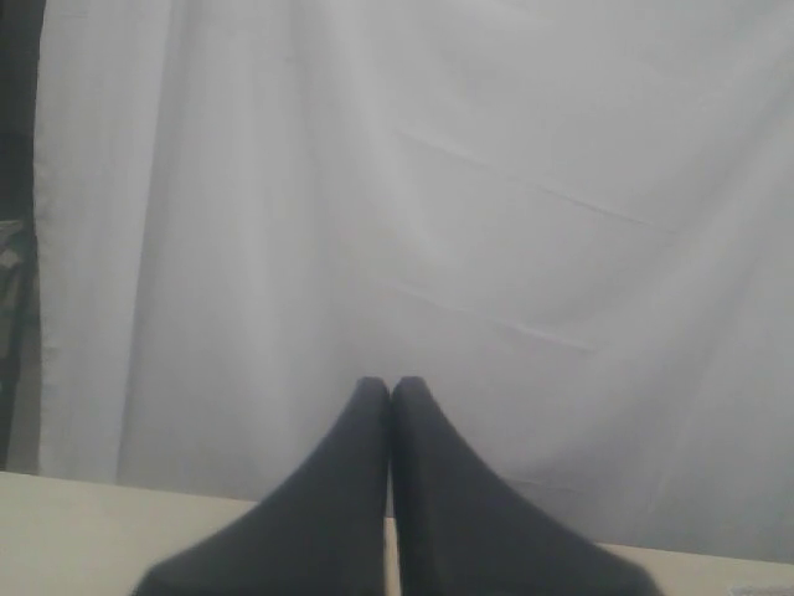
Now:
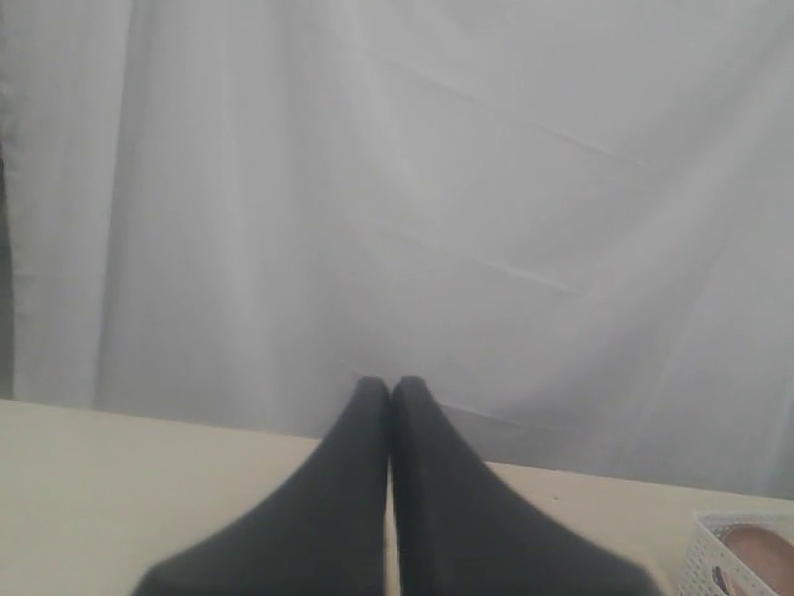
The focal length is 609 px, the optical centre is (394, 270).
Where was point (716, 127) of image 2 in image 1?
[727, 187]
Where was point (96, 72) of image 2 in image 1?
[126, 153]
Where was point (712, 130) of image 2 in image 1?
[723, 191]
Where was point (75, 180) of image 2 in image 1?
[104, 255]
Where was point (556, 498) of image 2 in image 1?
hidden
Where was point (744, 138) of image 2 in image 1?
[756, 197]
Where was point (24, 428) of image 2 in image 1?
[49, 505]
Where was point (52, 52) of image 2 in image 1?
[86, 136]
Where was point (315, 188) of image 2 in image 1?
[334, 255]
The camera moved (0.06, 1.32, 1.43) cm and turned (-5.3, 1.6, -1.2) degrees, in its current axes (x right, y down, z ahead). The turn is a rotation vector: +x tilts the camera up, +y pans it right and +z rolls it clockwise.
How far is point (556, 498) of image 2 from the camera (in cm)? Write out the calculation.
Match in image 1: hidden, so can't triangulate
Depth ≈ 74.7 cm
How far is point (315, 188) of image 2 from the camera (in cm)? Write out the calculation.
Match in image 1: (334, 255)
Lens distortion: small
Without the rotation = (334, 255) rotated by (5.3, -1.6, 1.2) degrees = (317, 197)
Parallax in y = 197 − 188 = 9 px, too small to triangulate
Depth ≈ 96.5 cm
